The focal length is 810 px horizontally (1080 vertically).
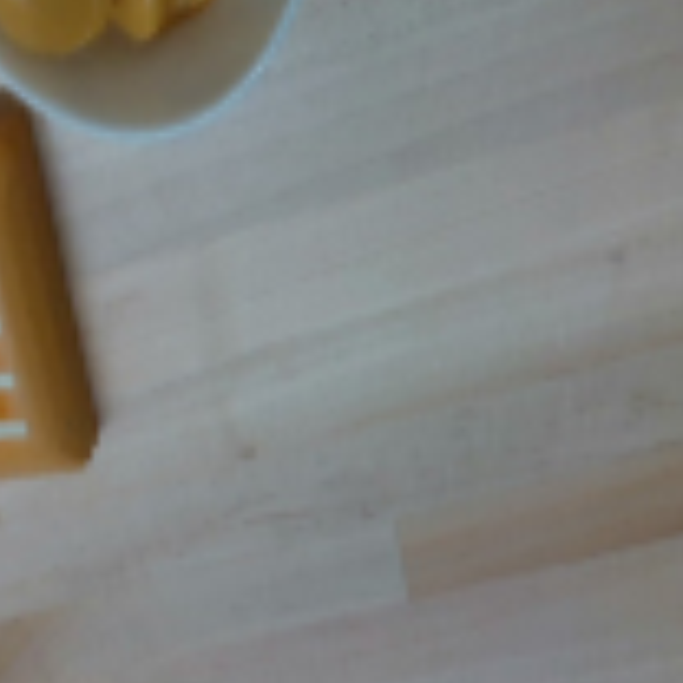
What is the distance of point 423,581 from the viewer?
346 mm

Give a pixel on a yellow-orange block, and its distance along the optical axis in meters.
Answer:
[16,305], 0.276 meters

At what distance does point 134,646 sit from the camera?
36.4 centimetres

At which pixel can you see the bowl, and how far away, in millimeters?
(200, 55), 226 millimeters

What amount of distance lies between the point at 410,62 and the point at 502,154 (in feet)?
0.13

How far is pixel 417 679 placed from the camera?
1.209 feet

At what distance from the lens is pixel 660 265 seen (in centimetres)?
28.7

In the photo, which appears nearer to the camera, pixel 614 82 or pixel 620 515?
pixel 614 82

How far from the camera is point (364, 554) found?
0.34 meters

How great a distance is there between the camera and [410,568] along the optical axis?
344mm

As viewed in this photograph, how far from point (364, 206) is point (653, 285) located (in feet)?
0.35

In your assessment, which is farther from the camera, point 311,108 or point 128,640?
point 128,640

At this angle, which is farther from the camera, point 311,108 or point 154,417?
point 154,417

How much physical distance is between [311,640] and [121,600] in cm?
8.3

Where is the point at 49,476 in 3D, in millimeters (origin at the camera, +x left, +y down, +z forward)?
(116, 40, 329)

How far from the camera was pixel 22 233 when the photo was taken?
272 millimetres

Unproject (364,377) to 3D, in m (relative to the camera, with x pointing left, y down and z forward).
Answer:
(-0.009, 0.010, 0.308)

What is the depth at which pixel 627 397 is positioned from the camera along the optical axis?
0.31 meters
